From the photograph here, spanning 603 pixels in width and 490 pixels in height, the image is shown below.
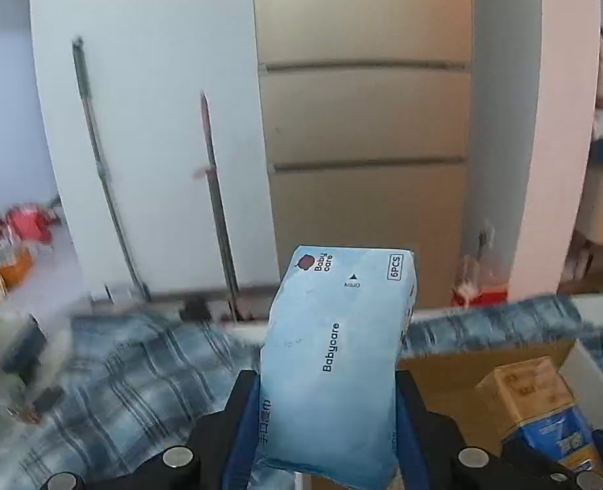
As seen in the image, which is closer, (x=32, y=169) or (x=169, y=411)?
(x=169, y=411)

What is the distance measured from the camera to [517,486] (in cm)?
5.7

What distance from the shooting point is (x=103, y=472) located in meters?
0.226

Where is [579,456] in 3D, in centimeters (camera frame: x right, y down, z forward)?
(14.4, 10.8, 15.0)

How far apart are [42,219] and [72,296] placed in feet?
3.389

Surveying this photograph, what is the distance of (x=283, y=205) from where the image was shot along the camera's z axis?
102.8 centimetres

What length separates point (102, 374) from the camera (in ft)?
0.957

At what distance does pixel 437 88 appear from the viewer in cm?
89.5

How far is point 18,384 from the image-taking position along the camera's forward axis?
11.95 inches

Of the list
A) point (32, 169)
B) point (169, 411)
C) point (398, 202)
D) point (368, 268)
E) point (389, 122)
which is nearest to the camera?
point (368, 268)

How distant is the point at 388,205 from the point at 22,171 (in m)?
2.941

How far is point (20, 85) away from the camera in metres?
2.405

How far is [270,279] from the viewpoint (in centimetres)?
171.5

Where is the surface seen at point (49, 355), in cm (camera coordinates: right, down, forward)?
(-28.2, 11.5, 36.9)

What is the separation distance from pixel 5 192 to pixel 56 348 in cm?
293.7

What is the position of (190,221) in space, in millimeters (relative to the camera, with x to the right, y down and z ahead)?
(-449, -97, 1584)

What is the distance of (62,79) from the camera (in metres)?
1.278

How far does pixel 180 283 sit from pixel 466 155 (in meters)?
1.286

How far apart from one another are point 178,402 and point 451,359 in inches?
8.70

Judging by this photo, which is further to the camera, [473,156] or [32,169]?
[32,169]

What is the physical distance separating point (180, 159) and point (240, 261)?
494 millimetres

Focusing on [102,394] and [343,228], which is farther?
[343,228]

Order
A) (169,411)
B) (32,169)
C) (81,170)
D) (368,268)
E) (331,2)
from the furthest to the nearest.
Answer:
(32,169)
(81,170)
(331,2)
(169,411)
(368,268)
